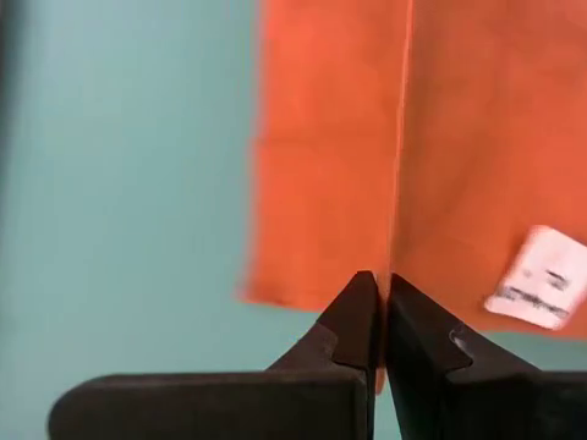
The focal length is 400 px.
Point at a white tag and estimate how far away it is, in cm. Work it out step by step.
Pixel: (546, 280)
Edges: (523, 320), (575, 240)
Apparent size = √((575 - 523)² + (320 - 240)²) = 95 px
Real size ≈ 5.4 cm
Depth = focal length × real size / apparent size = 400 × 5.4 / 95 = 22.7 cm
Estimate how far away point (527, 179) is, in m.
0.233
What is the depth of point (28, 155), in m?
0.392
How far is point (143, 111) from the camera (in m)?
0.353
